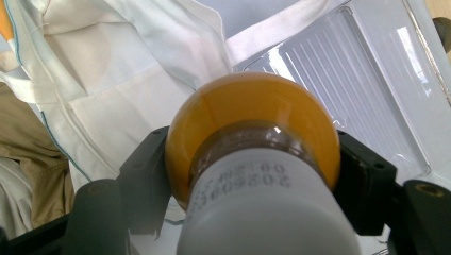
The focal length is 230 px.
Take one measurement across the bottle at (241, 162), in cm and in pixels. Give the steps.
Actual size ≈ 6.4 cm
Edge pixels: (166, 163), (338, 162)
Size in pixels = √((338 − 166)² + (163 − 162)²) = 172 px
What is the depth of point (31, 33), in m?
0.245
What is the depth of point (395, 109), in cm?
29.6
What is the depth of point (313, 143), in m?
0.082
